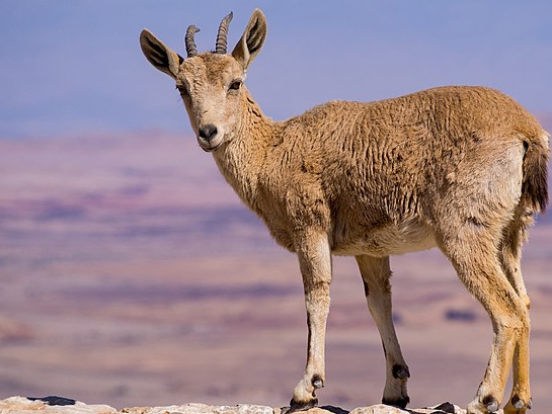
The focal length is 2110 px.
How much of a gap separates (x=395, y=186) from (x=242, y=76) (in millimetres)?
3538

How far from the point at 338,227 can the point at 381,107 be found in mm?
1500

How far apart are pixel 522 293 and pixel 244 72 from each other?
5034 mm

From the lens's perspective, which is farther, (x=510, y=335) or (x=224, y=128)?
(x=224, y=128)

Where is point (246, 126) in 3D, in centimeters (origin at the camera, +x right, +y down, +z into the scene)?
(-36, -100, 2610)

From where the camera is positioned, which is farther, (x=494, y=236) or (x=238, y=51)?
(x=238, y=51)

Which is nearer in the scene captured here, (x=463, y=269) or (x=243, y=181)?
(x=463, y=269)

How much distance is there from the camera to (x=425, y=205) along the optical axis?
2253 centimetres

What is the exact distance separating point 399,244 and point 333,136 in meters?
1.81

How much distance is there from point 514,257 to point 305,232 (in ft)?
8.47

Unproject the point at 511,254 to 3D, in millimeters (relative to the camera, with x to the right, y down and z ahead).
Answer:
(2588, 522, 23067)

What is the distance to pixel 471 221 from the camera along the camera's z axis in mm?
21761

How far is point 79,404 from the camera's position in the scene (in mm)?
26460

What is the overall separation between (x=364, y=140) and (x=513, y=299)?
325 centimetres

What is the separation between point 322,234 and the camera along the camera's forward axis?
24167 millimetres

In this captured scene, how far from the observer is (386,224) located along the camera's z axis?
23285mm

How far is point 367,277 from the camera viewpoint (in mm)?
25754

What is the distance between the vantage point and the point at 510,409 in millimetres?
22034

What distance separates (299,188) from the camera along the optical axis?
24.4 metres

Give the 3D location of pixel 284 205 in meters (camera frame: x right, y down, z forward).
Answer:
(0.10, -0.01, 24.88)

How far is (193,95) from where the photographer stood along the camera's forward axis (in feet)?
81.2
